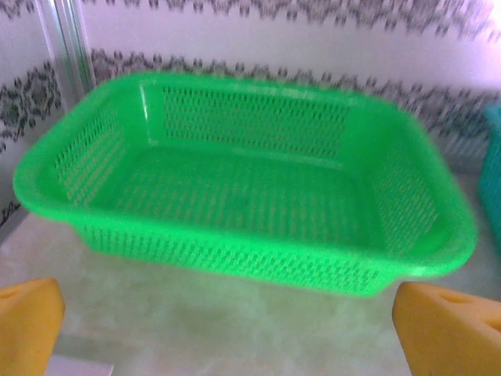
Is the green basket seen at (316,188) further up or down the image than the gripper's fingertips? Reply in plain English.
The green basket seen at (316,188) is further up in the image.
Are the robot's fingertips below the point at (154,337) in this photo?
No.
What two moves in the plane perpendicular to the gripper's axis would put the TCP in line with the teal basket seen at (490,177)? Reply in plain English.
The sideways and vertical offset from the gripper's axis to the teal basket seen at (490,177) is 31.1 centimeters to the right and 10.0 centimeters down.
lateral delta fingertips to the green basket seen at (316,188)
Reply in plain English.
I need to move sideways to line up with the green basket seen at (316,188), and the move is 11.0 centimeters to the right.
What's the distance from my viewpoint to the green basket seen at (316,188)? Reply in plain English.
The z-distance from the camera to the green basket seen at (316,188) is 41.0 centimeters.
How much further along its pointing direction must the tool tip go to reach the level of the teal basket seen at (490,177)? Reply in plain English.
Measured along the approach axis, the fingertips are short of the teal basket seen at (490,177) by 28.2 centimeters.
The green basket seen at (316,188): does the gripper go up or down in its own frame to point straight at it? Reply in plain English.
In the gripper frame, the vertical direction toward the green basket seen at (316,188) is down.
